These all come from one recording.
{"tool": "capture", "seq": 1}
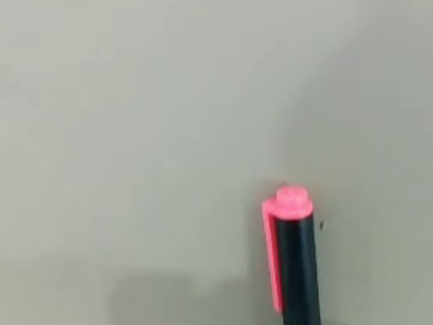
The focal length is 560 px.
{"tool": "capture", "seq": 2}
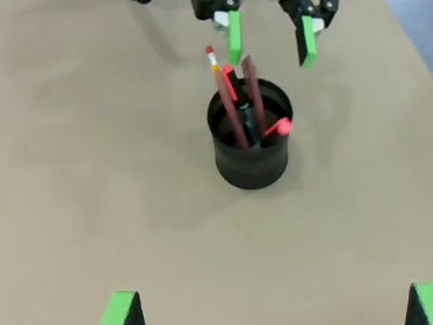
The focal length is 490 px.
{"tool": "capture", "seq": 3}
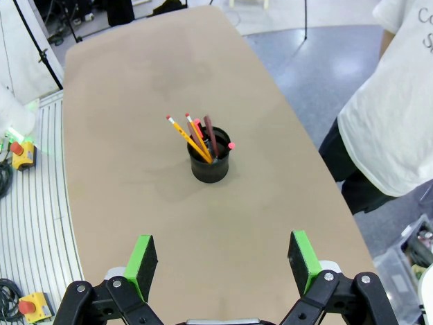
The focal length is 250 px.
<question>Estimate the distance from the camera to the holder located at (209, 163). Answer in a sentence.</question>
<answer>Relative to the camera, the holder located at (209, 163) sits at a depth of 18.1 inches.</answer>
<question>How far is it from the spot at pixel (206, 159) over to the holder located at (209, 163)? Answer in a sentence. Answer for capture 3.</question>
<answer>The distance separating the spot at pixel (206, 159) and the holder located at (209, 163) is roughly 1.2 inches.</answer>
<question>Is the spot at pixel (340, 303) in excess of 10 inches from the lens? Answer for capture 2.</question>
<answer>Yes.</answer>
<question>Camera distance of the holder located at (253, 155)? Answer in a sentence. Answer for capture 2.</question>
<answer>Seen from the camera, the holder located at (253, 155) lies at a depth of 18.3 inches.</answer>
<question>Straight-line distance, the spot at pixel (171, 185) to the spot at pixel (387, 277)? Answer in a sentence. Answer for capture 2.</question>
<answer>The straight-line distance between the spot at pixel (171, 185) and the spot at pixel (387, 277) is 10.1 inches.</answer>
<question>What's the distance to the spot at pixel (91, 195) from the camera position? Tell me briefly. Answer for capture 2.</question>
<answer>The spot at pixel (91, 195) sits 21.9 inches from the camera.</answer>
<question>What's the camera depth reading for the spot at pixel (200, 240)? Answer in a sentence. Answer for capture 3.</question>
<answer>Judging by eye, the spot at pixel (200, 240) is 19.2 inches from the camera.</answer>
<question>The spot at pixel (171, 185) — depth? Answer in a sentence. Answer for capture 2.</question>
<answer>The spot at pixel (171, 185) appears at a camera distance of 21.8 inches.</answer>
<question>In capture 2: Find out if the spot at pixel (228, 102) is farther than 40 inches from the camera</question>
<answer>No.</answer>
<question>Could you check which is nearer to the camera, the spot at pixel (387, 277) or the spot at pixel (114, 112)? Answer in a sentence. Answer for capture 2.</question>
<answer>In the depth comparison of the spot at pixel (387, 277) and the spot at pixel (114, 112), the closer one is the spot at pixel (387, 277).</answer>
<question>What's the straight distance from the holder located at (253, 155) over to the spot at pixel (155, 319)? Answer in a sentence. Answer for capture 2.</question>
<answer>The Euclidean distance from the holder located at (253, 155) to the spot at pixel (155, 319) measures 7.8 inches.</answer>
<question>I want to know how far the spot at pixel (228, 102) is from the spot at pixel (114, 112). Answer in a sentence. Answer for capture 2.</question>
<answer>The distance separating the spot at pixel (228, 102) and the spot at pixel (114, 112) is roughly 7.3 inches.</answer>
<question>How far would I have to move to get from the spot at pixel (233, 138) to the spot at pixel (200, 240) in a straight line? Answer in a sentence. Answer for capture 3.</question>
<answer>The straight-line distance between the spot at pixel (233, 138) and the spot at pixel (200, 240) is 9.7 inches.</answer>
